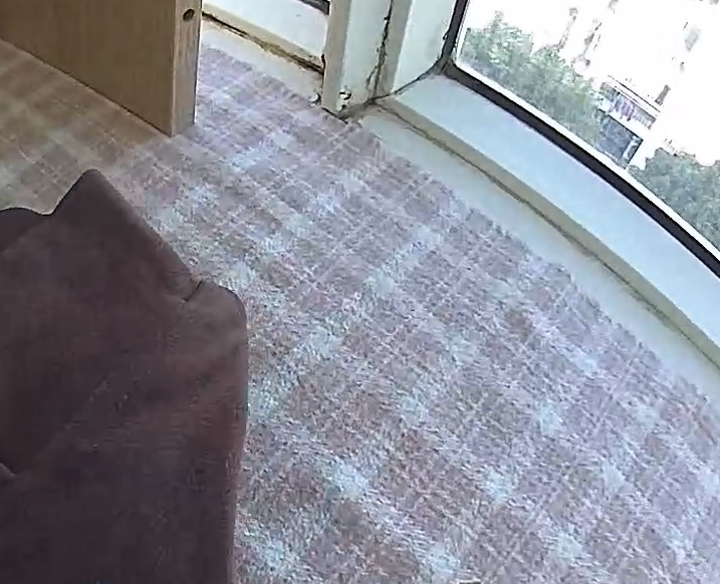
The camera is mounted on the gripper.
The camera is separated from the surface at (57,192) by 31.2 centimetres.
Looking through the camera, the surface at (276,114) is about 36.9 centimetres away.
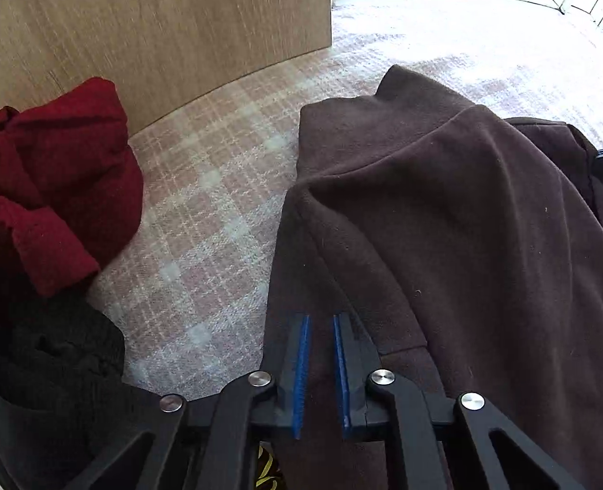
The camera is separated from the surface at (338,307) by 12.2 centimetres.
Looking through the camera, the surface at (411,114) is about 15.8 centimetres away.
